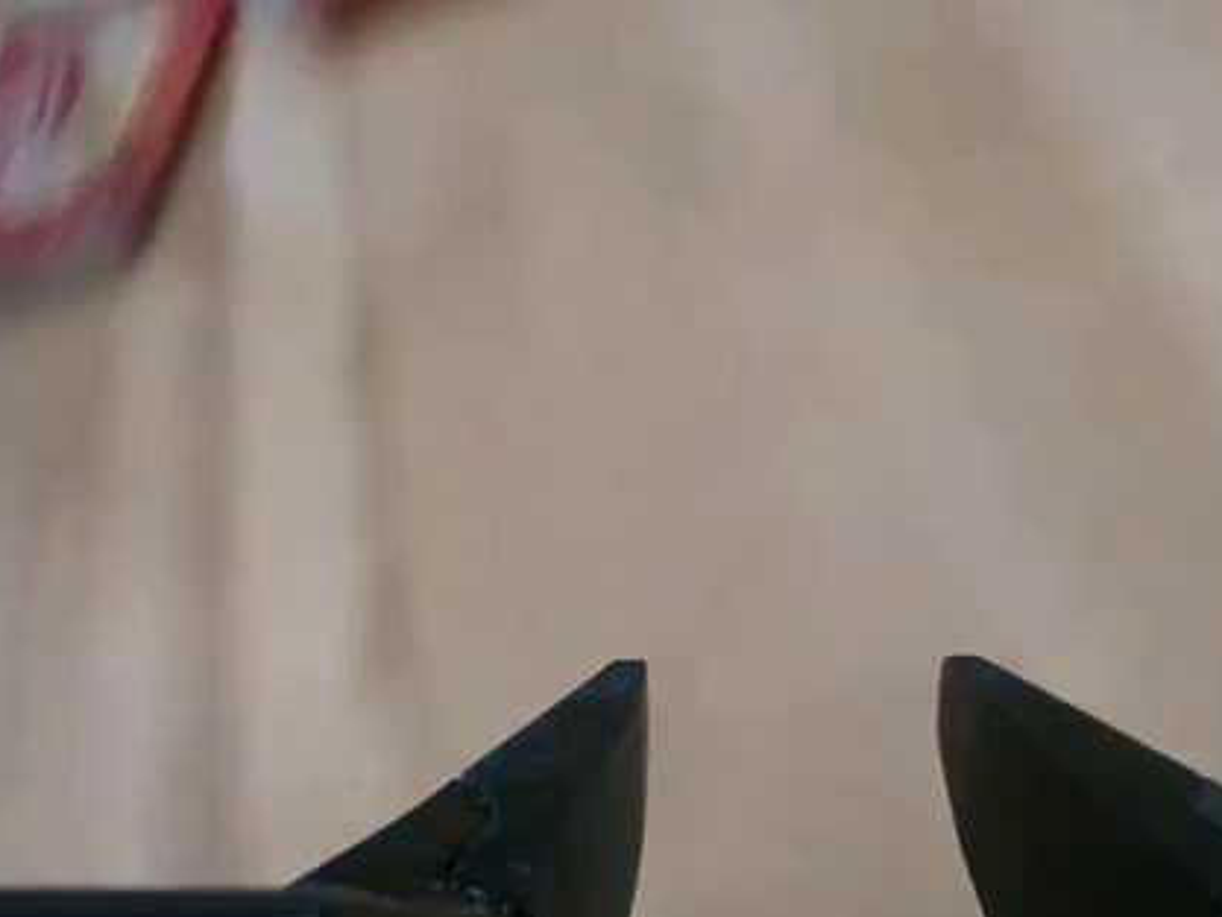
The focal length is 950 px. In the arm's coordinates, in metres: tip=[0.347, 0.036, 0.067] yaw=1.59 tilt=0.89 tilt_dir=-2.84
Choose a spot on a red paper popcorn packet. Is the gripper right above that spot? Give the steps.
Red paper popcorn packet: pixel (45, 209)
Going straight down, the gripper lands at: (889, 811)
Error right in the picture ≈ -0.264 m
Error up in the picture ≈ 0.209 m
Picture right, in the arm's axes = (cos(yaw), sin(yaw)) = (cos(1.59), sin(1.59)) = (-0.019, 1.000)
Picture up, in the arm's axes = (-sin(yaw), cos(yaw)) = (-1.000, -0.019)
Move = error right × picture right + error up × picture up = -0.264 × (-0.019, 1.000) + 0.209 × (-1.000, -0.019) = (-0.204, -0.268) m
New position = tip + move = (0.347, 0.036) + (-0.204, -0.268) = (0.143, -0.232) m
Length of the move = √((-0.204)² + (-0.268)²) = 0.337 m
Lined up (within 0.02 m)? 0.337 ≥ 0.02, so no
